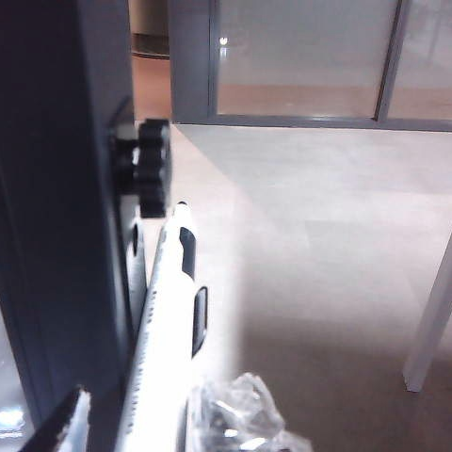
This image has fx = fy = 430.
> If the goal is to get the black knob farther from the photo's vertical midline, should I tap its left or right side?
right
> The black knob lands on which side, right or left, if the image is flipped top-to-bottom?
left
